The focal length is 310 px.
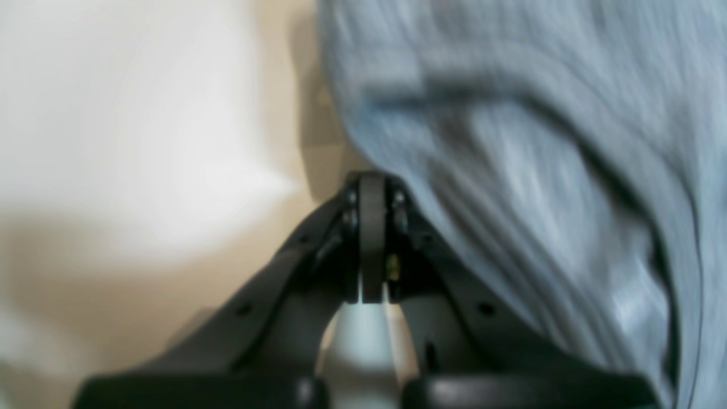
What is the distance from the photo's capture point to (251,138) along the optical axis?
0.416ft

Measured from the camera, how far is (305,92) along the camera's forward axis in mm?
129

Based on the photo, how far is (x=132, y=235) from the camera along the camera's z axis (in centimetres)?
12.0

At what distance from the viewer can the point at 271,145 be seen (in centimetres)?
12.7

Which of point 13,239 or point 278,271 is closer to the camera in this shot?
point 278,271

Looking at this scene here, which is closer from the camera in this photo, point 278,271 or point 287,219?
point 278,271

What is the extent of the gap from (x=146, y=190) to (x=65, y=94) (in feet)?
0.159

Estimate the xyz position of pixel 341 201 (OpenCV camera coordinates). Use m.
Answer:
(-0.009, -0.002, 0.102)

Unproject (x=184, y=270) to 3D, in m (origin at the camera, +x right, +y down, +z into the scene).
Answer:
(-0.073, 0.025, 0.121)

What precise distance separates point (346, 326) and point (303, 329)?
0.052 metres

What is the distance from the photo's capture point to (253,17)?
0.427ft

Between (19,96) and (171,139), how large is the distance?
0.058m

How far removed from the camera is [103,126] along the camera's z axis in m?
0.120

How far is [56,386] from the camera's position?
0.372 feet

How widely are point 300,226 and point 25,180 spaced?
116 mm

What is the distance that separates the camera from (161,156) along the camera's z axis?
12.3 cm

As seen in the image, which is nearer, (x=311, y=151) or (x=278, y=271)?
(x=278, y=271)

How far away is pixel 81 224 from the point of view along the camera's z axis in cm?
11.9

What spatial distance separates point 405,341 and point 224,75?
0.133 meters

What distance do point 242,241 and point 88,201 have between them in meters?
0.061

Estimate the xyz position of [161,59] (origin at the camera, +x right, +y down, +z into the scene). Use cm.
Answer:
(-8.5, -6.0, 12.4)
